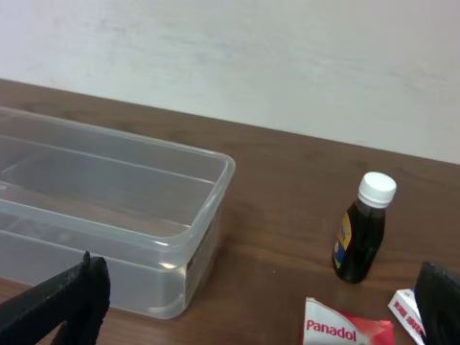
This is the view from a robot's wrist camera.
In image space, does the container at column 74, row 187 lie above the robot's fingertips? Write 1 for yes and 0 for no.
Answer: 1.
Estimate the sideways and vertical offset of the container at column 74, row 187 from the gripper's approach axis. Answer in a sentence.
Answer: Move the gripper 21.5 centimeters to the left and 9.1 centimeters down.
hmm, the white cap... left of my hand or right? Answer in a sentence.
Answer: For the white cap, it's right.
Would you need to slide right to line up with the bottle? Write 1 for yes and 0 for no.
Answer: 1
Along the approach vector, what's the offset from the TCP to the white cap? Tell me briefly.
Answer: 16.9 centimeters more.
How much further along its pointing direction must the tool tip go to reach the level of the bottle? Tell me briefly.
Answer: About 16.7 centimeters, forward only.
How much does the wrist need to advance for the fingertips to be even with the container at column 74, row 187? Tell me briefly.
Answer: Still 23.8 centimeters.
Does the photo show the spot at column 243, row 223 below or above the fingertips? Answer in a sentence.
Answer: The spot at column 243, row 223 appears above the fingertips in the photo.
